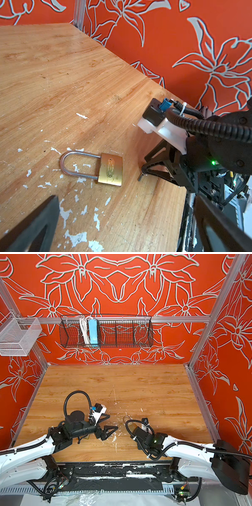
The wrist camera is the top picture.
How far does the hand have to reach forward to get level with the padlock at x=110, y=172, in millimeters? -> About 137 mm along the axis.
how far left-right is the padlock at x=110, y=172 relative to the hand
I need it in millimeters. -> It comes to 27 mm to the left.
